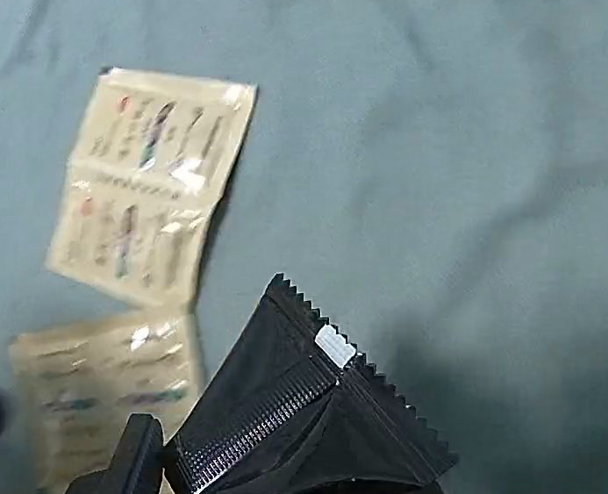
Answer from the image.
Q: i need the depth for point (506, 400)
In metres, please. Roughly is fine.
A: 0.16 metres, roughly.
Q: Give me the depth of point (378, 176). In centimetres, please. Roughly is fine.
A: Close to 18 centimetres.
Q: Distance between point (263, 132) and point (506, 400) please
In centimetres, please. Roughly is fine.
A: approx 12 centimetres
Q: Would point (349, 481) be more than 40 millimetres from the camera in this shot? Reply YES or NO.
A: YES
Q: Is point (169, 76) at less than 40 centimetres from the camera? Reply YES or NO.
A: YES
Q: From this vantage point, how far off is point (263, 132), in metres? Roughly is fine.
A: Roughly 0.19 metres.
